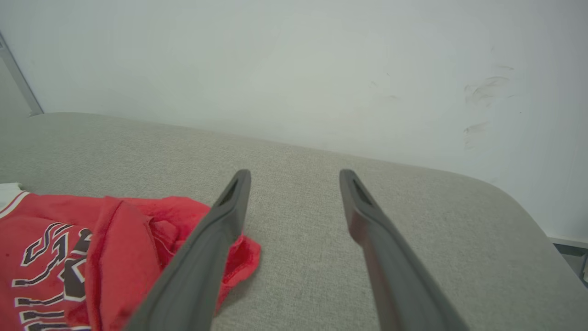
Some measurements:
Taking depth into account, what's the distance between the point at [444, 35] and the point at [185, 254] (centimetres)? -> 58.7 cm
Taking depth into account, what's the distance between the point at [358, 104] and the point at [426, 161] (centimetres)? -> 24.8 cm
Taking depth into account, what's the distance between the point at [83, 104] and the point at [496, 258] (centimetres)? -> 116.8 cm
Which one is closer to the lens, the point at [83, 104] or the point at [358, 104], in this image? -> Looks like the point at [358, 104].
is the point at [161, 259] nearer to camera compared to the point at [185, 254]
(Y/N) -> N
Give me the depth of the point at [496, 258]. (in centimetres) -> About 26.0 cm from the camera.
Guess how far the point at [444, 35] is from the lens. (in centimetres) -> Estimated at 44.5 cm.
